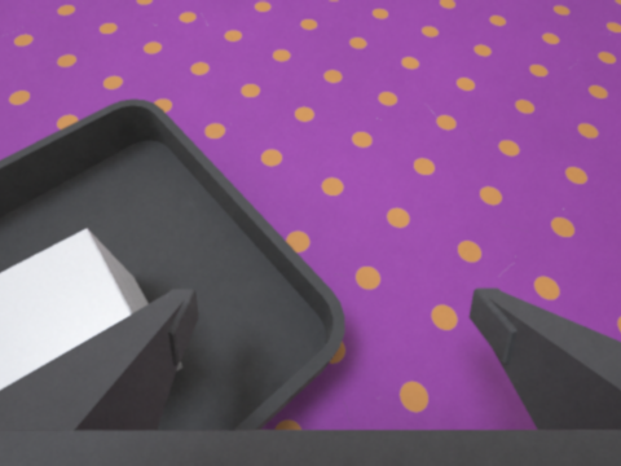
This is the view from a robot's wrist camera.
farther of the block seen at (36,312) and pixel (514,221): pixel (514,221)
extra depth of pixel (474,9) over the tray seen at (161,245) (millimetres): 97
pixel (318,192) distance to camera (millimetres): 182
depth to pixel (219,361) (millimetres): 141
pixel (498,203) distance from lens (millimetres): 186
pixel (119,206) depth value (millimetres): 168
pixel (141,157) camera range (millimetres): 181
